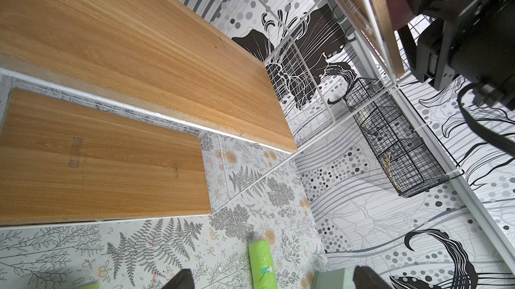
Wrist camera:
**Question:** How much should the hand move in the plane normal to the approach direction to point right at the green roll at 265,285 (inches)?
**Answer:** 0.5 left, 12.2 down

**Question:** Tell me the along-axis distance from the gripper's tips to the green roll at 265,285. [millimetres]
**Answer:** 196

